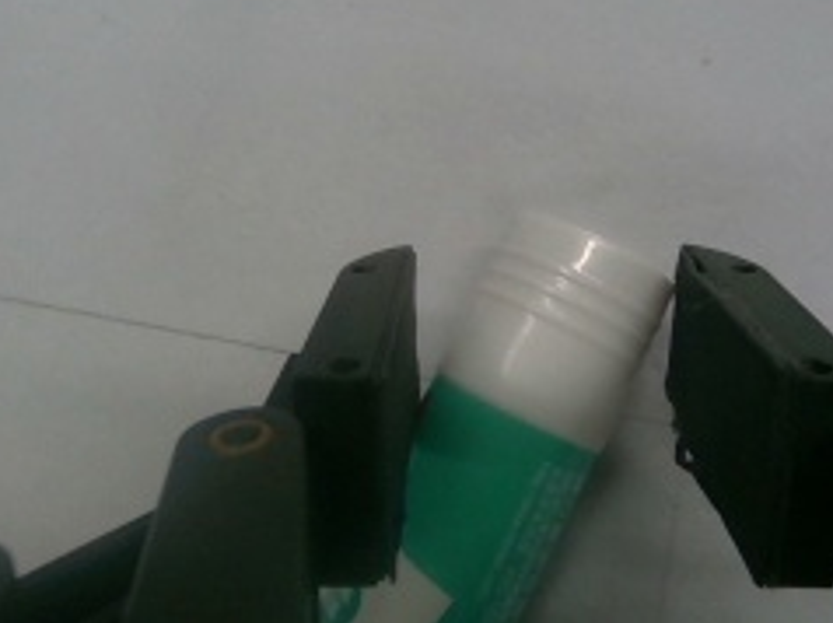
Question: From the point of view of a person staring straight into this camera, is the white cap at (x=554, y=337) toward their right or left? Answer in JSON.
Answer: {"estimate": "left"}

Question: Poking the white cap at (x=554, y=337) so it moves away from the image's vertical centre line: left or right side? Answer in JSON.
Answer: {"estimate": "left"}

